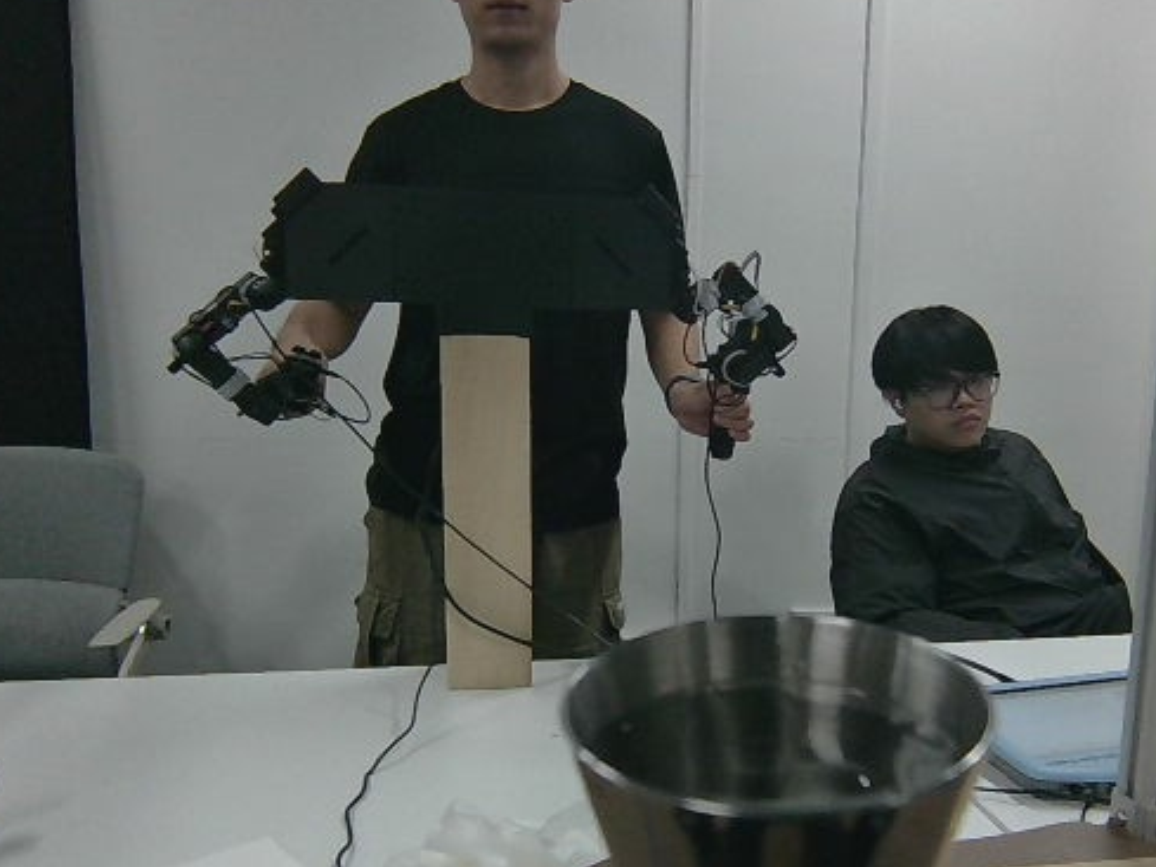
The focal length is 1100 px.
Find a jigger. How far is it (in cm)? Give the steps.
Position in the image: (767, 823)
Opposite edges: (606, 838), (946, 838)
Span in pixels = 946 - 606 = 340 px
Real span ≈ 6.1 cm
Distance = focal length * real span / span in pixels = 1100 * 6.1 / 340 = 19.7 cm
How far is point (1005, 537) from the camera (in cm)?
182.9
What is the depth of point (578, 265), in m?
1.170
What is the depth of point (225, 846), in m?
0.868
